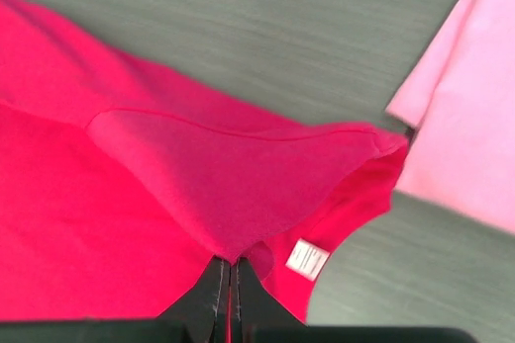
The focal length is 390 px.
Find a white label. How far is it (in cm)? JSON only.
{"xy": [308, 259], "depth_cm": 33.8}
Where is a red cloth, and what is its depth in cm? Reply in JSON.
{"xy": [88, 175], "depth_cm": 38.9}
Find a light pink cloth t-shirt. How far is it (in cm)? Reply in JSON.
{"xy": [477, 94], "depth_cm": 29.6}
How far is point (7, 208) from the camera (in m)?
0.409
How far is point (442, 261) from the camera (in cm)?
32.4
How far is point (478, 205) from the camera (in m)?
0.298
